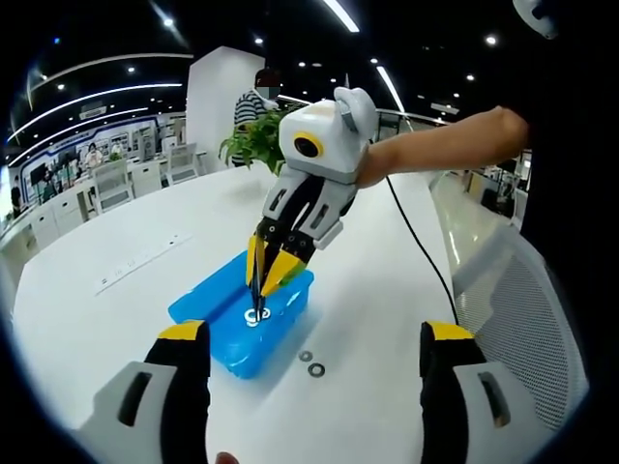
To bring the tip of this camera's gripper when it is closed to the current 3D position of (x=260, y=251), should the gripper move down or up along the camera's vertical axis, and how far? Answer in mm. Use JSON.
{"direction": "up", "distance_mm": 42}

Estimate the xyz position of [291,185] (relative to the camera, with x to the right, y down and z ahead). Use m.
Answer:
(-0.023, -0.050, 0.204)

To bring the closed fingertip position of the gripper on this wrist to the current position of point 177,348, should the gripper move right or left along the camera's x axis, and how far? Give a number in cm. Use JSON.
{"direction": "left", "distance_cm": 6.2}

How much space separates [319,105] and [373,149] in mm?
87

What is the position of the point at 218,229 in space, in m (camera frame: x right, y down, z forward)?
(-0.243, -0.011, 0.478)

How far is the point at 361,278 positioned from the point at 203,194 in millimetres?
682

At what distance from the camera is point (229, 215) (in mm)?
556

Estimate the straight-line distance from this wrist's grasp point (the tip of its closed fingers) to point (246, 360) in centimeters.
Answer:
10.4

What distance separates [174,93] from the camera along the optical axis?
3283 mm

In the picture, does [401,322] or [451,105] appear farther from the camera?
[451,105]

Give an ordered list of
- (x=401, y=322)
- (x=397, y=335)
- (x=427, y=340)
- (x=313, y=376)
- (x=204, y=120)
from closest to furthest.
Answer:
(x=427, y=340) < (x=313, y=376) < (x=397, y=335) < (x=401, y=322) < (x=204, y=120)

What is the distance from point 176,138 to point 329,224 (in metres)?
3.660

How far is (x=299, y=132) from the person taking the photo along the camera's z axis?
149 mm

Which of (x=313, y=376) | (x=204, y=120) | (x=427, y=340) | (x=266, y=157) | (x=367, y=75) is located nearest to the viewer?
(x=427, y=340)

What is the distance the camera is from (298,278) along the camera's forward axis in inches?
11.27

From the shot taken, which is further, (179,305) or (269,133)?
(269,133)

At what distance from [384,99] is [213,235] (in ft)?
19.582

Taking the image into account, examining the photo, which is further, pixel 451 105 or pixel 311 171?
pixel 451 105

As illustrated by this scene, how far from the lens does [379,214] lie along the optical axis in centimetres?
63.3

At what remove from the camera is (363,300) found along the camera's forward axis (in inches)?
12.01

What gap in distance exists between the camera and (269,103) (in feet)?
4.357

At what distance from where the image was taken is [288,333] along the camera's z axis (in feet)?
0.802

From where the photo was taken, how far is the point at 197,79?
231.2cm

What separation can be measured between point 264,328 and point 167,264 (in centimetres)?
25.6

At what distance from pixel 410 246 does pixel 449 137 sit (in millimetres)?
314

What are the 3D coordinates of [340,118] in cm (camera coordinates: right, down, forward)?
(2.1, -9.2, 14.5)

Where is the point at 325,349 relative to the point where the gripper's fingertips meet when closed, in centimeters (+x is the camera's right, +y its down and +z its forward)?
(1.0, 8.5, 10.9)
